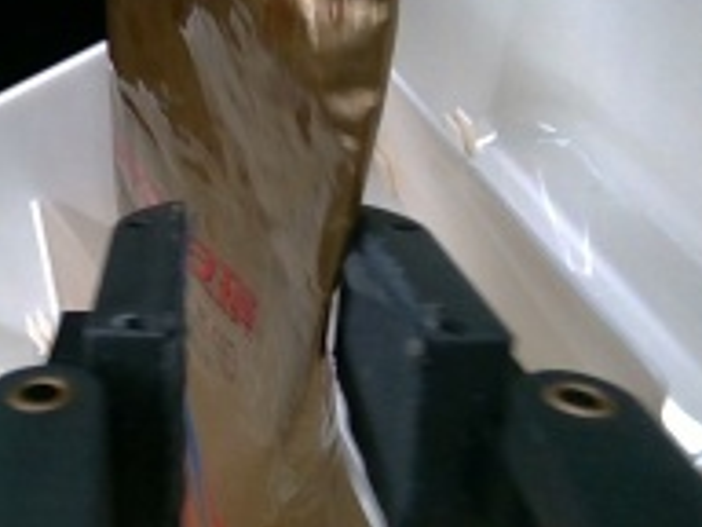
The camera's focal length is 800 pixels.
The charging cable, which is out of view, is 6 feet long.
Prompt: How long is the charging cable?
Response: The charging cable is 6 feet long.

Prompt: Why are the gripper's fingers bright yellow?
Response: They aren't yellow; they're dark, nearly black.

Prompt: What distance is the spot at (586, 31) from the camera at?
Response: The depth is 23.7 cm.

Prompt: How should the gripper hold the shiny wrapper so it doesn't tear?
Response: Gently, without squeezing too hard.

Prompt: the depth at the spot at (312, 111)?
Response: About 8.0 cm from the camera.

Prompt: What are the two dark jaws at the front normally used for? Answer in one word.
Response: Gripping

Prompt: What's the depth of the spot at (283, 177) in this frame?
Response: Around 8.8 cm.

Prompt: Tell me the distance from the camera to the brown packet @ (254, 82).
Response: Estimated at 8.4 cm.

